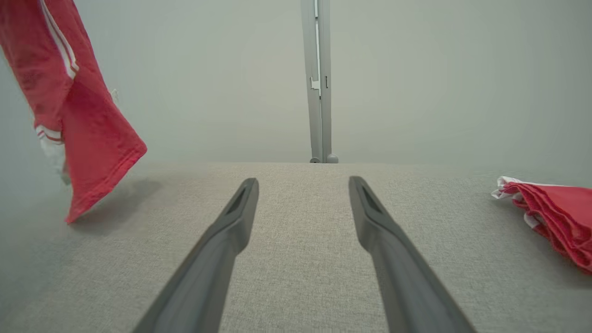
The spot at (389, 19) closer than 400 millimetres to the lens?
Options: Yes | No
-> No
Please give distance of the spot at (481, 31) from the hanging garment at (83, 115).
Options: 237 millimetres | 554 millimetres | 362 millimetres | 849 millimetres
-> 849 millimetres
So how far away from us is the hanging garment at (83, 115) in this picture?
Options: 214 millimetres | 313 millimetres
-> 313 millimetres
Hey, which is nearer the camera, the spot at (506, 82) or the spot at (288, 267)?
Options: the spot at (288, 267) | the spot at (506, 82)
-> the spot at (288, 267)
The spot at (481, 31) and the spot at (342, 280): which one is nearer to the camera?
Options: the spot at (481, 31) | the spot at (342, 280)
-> the spot at (342, 280)
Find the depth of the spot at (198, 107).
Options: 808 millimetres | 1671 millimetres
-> 808 millimetres
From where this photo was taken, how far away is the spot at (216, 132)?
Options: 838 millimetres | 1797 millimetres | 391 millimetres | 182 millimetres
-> 838 millimetres
